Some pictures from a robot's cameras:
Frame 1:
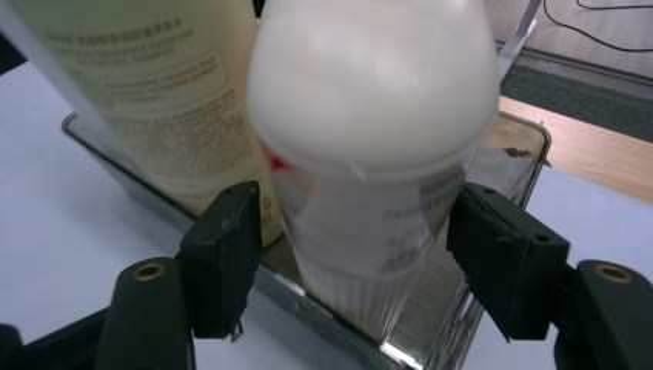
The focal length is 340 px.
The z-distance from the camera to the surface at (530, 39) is 1.43 meters.
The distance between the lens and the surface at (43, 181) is 0.29 meters.
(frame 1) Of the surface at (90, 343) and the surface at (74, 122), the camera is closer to the surface at (90, 343).
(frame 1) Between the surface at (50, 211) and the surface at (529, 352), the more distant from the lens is the surface at (50, 211).
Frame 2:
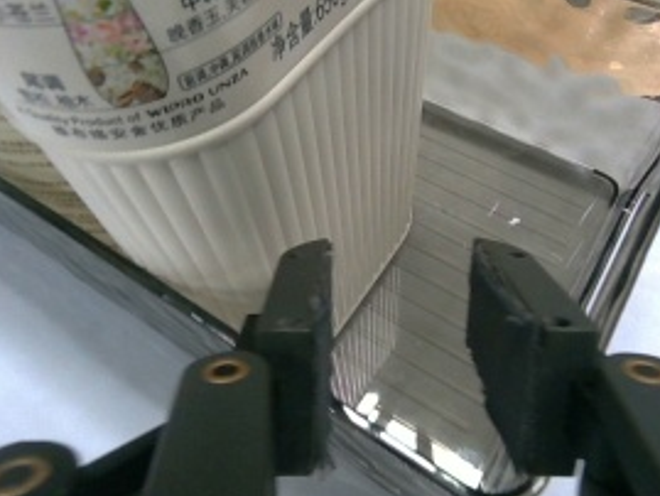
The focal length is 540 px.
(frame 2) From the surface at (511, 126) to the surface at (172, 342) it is 0.16 meters.
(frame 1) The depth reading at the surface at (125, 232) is 0.25 meters.
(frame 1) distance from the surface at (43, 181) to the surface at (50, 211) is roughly 0.04 meters
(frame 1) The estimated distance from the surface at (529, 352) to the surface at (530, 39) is 1.62 meters.
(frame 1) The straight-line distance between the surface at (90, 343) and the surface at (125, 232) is 0.22 meters.
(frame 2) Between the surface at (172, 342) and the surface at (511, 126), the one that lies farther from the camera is the surface at (511, 126).
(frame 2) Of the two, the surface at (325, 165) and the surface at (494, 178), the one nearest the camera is the surface at (325, 165).
